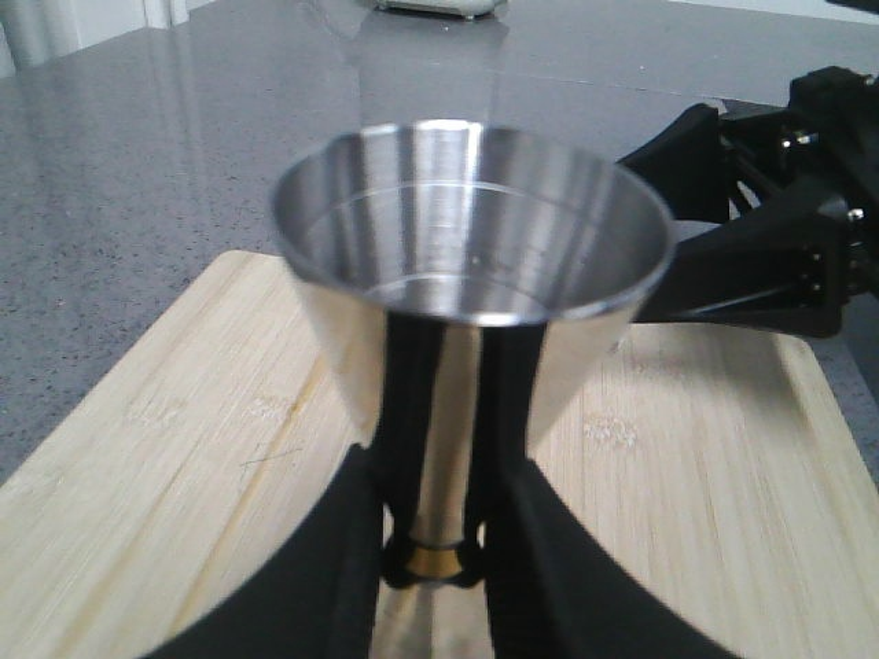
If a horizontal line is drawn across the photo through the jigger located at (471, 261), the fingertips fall below it.
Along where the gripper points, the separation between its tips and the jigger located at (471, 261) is 0.010 m.
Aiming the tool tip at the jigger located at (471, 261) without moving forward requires 0.006 m right and 0.039 m up.
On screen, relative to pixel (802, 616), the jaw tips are higher.
